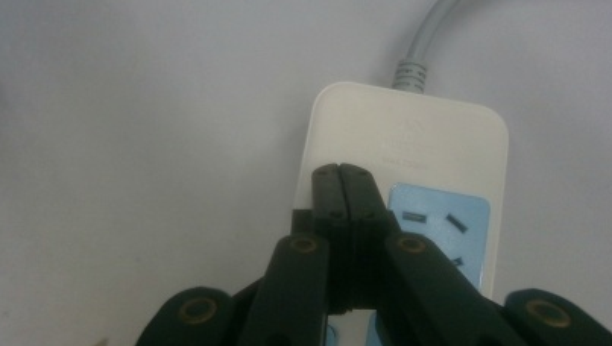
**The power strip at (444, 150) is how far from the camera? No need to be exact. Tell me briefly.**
It's about 11 centimeters away.

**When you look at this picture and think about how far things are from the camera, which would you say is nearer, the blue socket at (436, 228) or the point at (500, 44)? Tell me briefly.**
The blue socket at (436, 228) is the nearer one.

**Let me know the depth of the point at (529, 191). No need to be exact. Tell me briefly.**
That's 14 centimeters.

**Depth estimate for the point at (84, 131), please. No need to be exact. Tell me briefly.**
Somewhere near 14 centimeters.

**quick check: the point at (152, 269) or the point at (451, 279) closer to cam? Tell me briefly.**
The nearer one is the point at (451, 279).

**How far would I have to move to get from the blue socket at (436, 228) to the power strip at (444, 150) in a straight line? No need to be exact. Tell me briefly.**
Estimated: 3 centimeters.

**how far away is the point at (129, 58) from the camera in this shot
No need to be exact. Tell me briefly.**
Estimated at 14 centimeters.

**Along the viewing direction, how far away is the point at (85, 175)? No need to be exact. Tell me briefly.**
Approximately 14 centimeters.

